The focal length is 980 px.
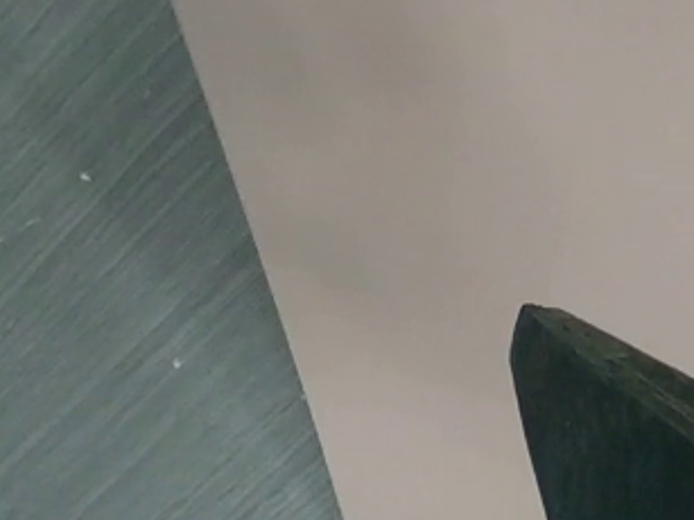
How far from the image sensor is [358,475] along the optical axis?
337mm

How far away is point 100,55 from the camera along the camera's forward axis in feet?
1.081

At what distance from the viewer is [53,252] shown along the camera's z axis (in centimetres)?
34.2

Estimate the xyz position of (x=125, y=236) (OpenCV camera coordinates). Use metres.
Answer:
(-0.079, -0.008, 0.339)

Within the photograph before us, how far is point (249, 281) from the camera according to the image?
0.339 metres

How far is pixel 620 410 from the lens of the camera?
112mm

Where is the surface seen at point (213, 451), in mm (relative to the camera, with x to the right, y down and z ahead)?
(-48, 68, 350)

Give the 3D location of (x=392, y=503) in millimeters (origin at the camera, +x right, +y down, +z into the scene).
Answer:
(14, 82, 340)

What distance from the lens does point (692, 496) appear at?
96 mm

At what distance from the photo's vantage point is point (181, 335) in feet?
1.128

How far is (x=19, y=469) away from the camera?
0.356 m

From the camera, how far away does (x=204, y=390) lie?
34.7 centimetres

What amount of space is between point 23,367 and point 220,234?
8.9 centimetres
